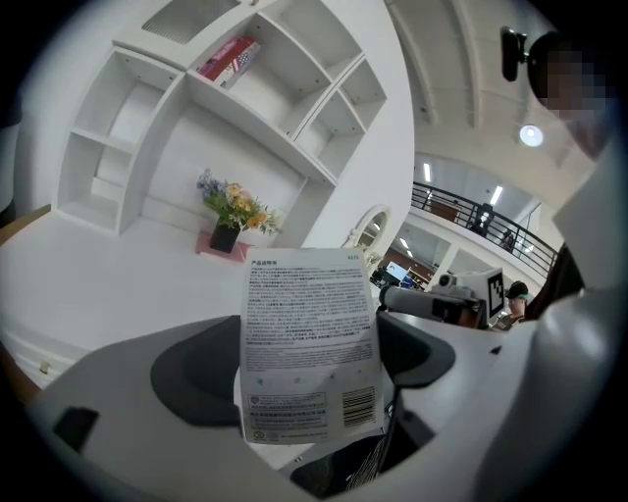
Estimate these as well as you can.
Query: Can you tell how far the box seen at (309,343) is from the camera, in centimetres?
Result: ~8.5cm.
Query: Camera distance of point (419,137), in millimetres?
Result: ~3352mm.
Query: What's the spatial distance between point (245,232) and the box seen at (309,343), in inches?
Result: ~30.2in.
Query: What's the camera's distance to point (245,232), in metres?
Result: ~0.752m.
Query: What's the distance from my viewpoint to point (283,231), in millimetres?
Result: ~848mm.
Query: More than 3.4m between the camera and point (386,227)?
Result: No.
